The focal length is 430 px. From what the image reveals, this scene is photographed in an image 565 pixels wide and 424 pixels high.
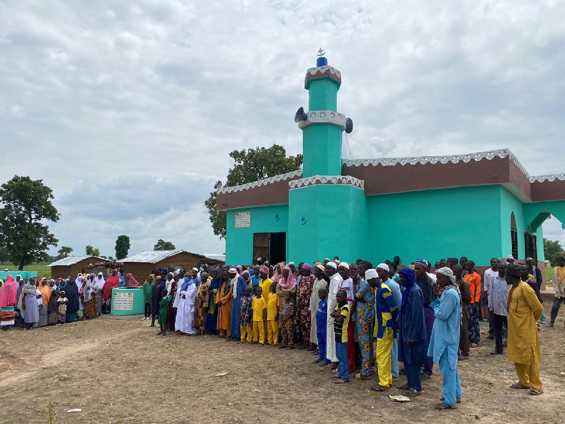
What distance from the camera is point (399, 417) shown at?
4.58 m

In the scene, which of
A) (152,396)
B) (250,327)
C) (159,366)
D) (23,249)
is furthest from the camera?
(23,249)

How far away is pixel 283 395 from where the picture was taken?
215 inches

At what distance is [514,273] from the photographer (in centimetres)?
526

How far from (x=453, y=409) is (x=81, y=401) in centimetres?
461

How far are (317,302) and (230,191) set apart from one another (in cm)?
1027

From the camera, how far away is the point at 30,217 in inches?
1245

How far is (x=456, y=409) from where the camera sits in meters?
4.75

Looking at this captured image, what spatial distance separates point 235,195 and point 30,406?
11.8 meters

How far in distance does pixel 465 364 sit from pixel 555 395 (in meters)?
1.39

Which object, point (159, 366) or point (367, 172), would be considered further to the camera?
point (367, 172)

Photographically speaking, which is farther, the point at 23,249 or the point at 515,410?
the point at 23,249

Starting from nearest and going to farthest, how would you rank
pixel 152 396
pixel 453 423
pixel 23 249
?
pixel 453 423 → pixel 152 396 → pixel 23 249

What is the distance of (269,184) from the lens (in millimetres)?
15688

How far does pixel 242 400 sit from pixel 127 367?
9.41 ft

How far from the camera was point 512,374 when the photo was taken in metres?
6.00

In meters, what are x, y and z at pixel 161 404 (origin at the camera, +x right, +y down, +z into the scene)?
(-1.51, 2.40, 5.35)

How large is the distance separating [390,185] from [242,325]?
22.5ft

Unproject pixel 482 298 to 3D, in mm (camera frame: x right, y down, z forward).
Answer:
(4260, 1832, 9117)

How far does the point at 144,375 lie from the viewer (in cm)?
670

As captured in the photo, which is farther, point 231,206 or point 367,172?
point 231,206

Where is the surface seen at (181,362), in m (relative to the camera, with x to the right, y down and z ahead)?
(-1.74, 2.59, 7.39)

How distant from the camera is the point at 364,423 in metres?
4.50
